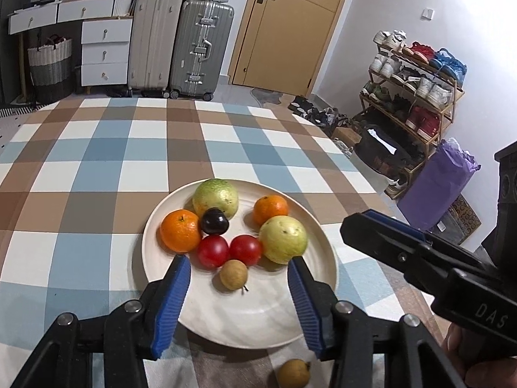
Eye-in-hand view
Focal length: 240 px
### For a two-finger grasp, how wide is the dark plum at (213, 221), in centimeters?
2.5 cm.

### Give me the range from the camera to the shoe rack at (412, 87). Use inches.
41.3 in.

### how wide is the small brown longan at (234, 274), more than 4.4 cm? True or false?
False.

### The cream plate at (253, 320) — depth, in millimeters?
196 mm.

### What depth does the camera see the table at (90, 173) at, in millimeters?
278 mm.

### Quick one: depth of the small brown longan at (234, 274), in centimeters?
20.1 cm.

